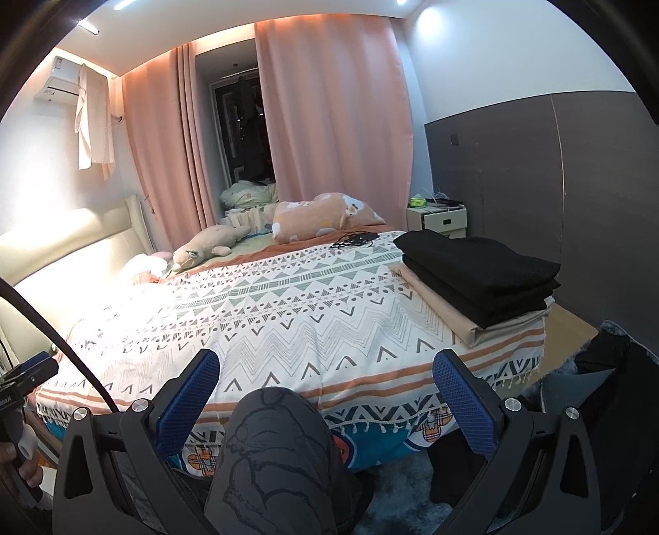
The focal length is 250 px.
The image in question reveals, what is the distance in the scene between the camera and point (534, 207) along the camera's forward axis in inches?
45.52

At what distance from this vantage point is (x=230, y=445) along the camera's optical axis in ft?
0.928

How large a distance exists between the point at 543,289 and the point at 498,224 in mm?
1315

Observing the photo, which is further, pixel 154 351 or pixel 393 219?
pixel 393 219

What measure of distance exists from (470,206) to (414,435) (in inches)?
70.59

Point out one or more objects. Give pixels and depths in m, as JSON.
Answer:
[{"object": "white nightstand", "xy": [443, 219], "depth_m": 1.816}, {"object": "folded beige cloth", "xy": [457, 319], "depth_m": 0.520}]

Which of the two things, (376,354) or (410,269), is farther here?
(410,269)

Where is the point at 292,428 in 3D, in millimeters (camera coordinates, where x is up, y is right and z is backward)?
(-217, -51, -324)

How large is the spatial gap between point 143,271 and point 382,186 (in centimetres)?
194.4

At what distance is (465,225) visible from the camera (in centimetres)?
185.1

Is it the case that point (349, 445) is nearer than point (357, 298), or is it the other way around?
point (349, 445)

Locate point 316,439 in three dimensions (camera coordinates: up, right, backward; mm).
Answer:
(-245, -17, -335)

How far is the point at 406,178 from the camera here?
199.6 cm

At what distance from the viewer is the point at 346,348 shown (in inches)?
22.58

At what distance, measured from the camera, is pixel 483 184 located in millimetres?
1551

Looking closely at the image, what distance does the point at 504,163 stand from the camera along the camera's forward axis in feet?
4.237

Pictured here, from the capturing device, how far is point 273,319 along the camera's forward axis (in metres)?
0.738

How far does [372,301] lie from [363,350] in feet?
0.664
